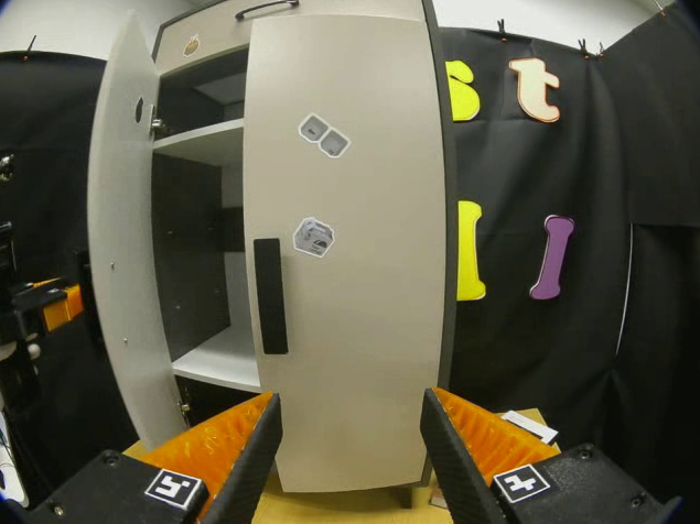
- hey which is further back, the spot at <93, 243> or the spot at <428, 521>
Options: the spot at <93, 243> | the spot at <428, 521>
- the spot at <428, 521>
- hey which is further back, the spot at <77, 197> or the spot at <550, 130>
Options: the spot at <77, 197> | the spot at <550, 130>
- the spot at <550, 130>
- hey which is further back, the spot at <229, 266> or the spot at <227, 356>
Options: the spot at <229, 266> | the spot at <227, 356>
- the spot at <229, 266>
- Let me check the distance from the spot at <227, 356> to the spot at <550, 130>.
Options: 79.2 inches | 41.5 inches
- 41.5 inches
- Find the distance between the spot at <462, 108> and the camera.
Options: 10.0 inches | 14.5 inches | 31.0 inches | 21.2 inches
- 31.0 inches
